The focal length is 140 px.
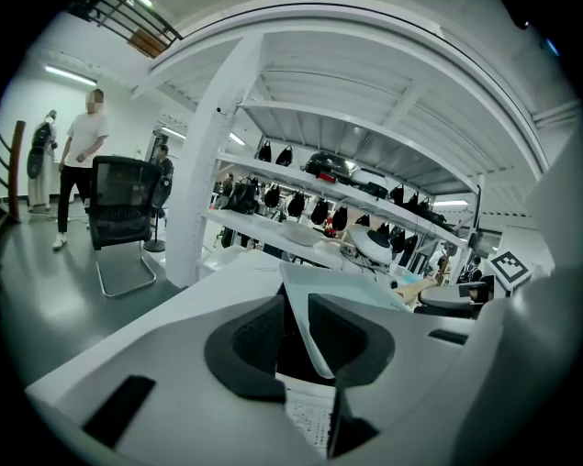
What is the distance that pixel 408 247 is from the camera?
120.3cm

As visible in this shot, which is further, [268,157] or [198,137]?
[268,157]

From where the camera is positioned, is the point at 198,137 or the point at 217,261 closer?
the point at 198,137

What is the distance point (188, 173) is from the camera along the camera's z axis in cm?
78.0

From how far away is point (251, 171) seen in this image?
1.258 meters

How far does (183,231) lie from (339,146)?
56.39 inches

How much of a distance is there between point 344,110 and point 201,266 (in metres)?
2.724

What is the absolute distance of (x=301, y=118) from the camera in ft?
2.645

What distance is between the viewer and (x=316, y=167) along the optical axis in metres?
0.680

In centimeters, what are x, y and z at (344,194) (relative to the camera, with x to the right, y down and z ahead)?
(29.3, -21.0, 71.9)

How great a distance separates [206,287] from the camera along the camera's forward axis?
0.274 metres

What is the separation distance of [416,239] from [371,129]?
122.8 centimetres

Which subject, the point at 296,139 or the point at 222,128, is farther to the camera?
the point at 296,139

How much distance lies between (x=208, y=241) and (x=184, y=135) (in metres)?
4.103

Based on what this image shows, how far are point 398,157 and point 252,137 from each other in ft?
13.290

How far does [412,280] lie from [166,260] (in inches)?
78.41

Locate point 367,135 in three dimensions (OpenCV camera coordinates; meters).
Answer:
(0.503, -0.645, 0.729)

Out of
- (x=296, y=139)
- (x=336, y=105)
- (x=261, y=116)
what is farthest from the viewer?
(x=336, y=105)

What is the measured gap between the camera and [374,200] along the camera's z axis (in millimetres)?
676

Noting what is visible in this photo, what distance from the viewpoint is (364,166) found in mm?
1173

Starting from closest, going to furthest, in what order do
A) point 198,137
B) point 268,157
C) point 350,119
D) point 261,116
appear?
point 350,119, point 198,137, point 261,116, point 268,157

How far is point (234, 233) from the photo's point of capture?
1.665 m

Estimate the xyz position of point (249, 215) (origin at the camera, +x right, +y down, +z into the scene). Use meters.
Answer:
(-0.398, -0.168, 1.267)
